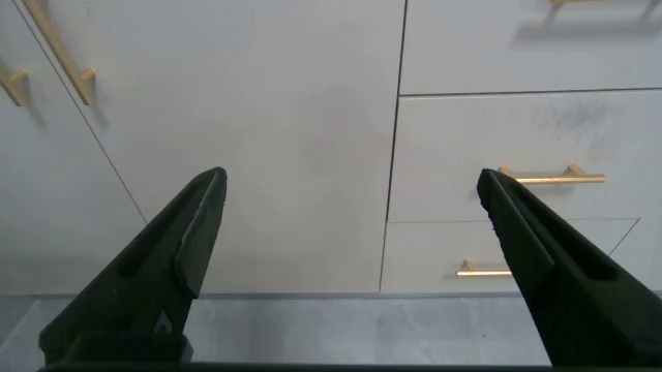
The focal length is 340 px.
Point column 321, row 328 or point column 279, row 59, farther from camera? point column 321, row 328
Depth estimate for point column 412, row 176, please. approx. 0.524 m
Compared with point column 303, row 358, is point column 417, row 27 closer to the camera? yes
Which is the more distant of point column 114, row 25 and point column 441, row 297? point column 441, row 297
Estimate, in the real 3D scene, the distance from point column 279, row 59 to point column 321, row 328. approx. 0.516 m
how far is it point column 417, row 27 to point column 114, row 25 approx. 0.343 m
